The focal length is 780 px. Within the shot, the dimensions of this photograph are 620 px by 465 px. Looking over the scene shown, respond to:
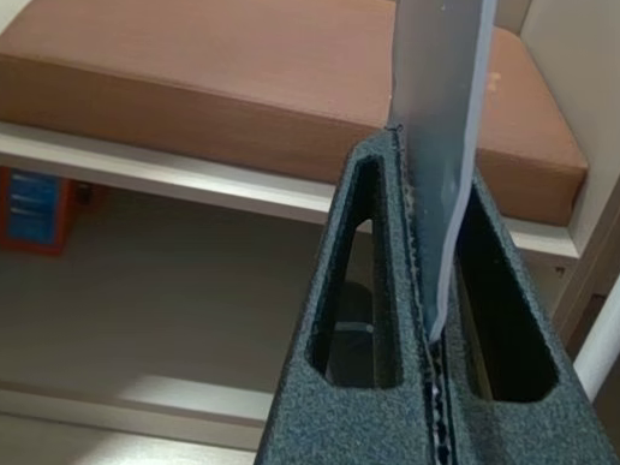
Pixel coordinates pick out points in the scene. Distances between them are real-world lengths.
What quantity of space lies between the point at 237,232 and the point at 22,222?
35.8 cm

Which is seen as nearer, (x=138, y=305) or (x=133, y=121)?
(x=133, y=121)

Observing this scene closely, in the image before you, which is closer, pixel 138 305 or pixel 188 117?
pixel 188 117

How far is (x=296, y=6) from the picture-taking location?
1.12 m

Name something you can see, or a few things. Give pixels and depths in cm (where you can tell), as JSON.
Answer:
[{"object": "brown cushioned bench", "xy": [280, 64], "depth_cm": 96.1}, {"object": "sign", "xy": [447, 64]}]

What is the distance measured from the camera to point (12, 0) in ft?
3.81

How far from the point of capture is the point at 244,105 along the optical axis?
87.7 cm

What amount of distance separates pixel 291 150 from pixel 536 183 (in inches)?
11.65

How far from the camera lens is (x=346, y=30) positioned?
3.566 ft

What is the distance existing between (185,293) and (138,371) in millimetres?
170

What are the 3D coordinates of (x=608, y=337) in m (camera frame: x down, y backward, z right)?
(0.117, -0.864, 0.335)

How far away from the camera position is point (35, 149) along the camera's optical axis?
34.02 inches

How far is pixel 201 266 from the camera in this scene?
1308 mm

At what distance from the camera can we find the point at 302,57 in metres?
0.99

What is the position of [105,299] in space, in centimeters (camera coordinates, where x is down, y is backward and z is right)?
(10.3, -121.3, -31.2)

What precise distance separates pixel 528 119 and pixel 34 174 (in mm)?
719

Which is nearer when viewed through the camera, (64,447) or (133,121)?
(133,121)

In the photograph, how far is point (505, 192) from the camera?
930 mm
